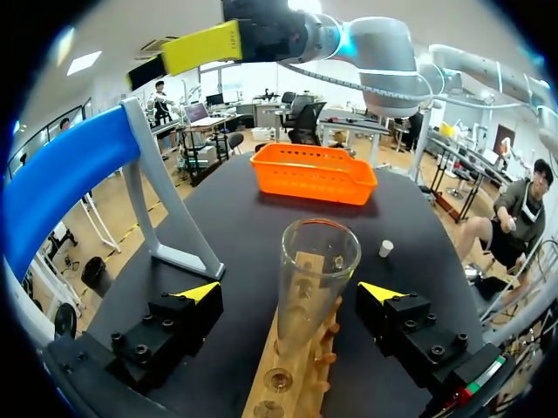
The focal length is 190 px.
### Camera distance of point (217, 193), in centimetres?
Close to 45.6 centimetres.

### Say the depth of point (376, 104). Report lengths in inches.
Somewhere near 8.8 inches.

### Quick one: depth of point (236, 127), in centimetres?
Around 443.1 centimetres.

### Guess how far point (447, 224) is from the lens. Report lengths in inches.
I'd estimate 59.9 inches.

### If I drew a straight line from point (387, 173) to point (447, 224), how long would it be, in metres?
Straight line: 1.750 metres.

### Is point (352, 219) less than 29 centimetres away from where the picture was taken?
No.

